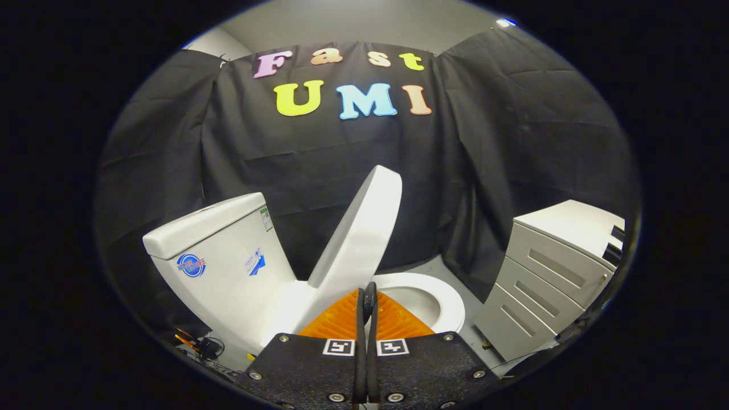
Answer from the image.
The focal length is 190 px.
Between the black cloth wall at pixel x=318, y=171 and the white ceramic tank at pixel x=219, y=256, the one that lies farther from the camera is the black cloth wall.
